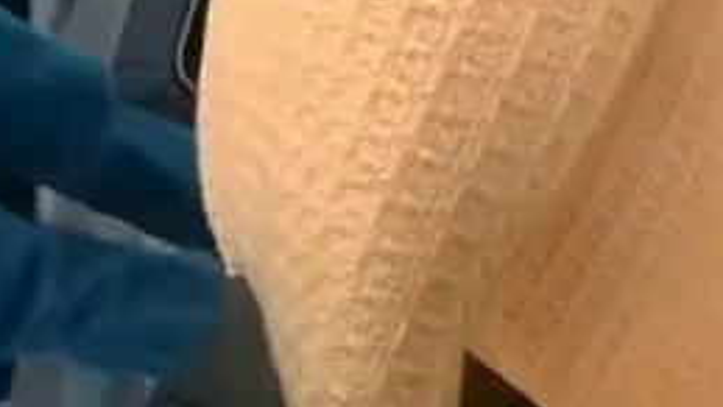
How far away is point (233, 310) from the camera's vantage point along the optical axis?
0.300ft

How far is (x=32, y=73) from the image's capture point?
0.851 meters

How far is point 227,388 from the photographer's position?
0.247 ft

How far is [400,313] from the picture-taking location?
79mm

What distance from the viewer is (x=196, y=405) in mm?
72

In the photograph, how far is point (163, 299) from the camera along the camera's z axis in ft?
2.967

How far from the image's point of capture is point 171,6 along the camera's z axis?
187 millimetres

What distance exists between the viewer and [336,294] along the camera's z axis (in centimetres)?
8.0

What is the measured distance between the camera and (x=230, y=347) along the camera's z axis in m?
0.084
